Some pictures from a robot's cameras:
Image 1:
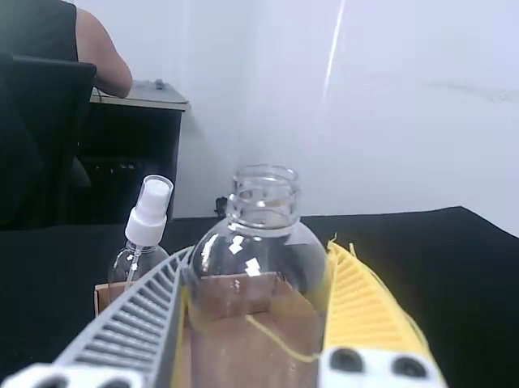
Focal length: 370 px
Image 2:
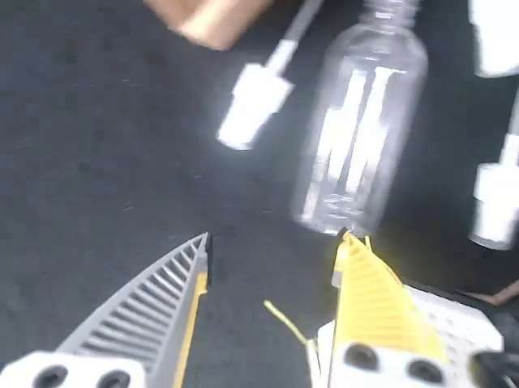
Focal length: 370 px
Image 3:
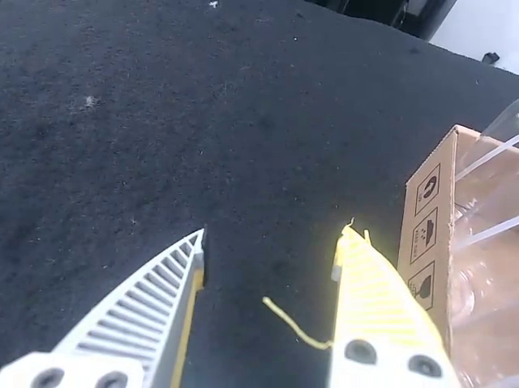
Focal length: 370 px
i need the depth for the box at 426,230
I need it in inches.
7.0 inches

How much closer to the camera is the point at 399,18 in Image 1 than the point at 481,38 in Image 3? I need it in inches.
18.1 inches

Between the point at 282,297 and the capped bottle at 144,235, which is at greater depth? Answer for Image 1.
the capped bottle at 144,235

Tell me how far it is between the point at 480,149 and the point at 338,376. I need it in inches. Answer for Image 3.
6.5 inches

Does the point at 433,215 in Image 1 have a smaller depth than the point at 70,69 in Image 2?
no

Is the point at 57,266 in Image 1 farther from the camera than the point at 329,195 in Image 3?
yes

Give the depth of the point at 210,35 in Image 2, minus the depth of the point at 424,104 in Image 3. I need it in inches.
-4.4 inches

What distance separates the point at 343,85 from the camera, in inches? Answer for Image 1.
40.6 inches

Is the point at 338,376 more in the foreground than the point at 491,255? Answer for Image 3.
yes

